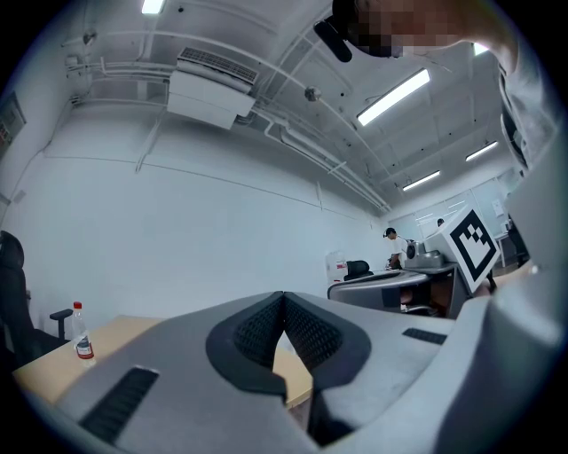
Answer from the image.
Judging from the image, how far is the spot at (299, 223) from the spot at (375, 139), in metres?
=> around 3.16m
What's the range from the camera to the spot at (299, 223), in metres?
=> around 2.01m
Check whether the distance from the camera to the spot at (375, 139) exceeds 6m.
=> no
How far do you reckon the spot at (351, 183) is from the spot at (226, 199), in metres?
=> around 2.66m
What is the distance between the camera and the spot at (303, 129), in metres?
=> around 2.02m
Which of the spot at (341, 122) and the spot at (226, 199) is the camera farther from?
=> the spot at (341, 122)
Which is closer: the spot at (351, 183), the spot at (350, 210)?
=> the spot at (351, 183)
